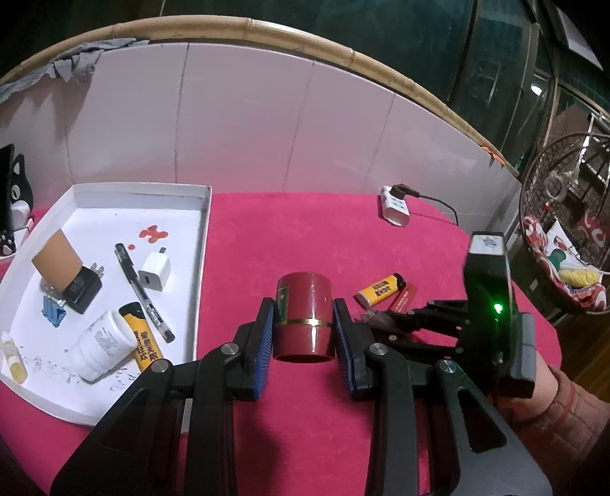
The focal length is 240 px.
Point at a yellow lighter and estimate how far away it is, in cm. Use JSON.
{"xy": [143, 340], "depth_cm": 15.1}
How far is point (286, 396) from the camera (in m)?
0.165
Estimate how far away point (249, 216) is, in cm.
34.6
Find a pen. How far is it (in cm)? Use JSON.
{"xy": [140, 292], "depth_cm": 19.1}
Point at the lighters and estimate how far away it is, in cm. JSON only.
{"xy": [381, 292], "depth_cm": 26.7}
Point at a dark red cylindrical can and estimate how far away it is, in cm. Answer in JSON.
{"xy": [304, 305], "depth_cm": 10.3}
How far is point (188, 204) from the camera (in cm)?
31.5
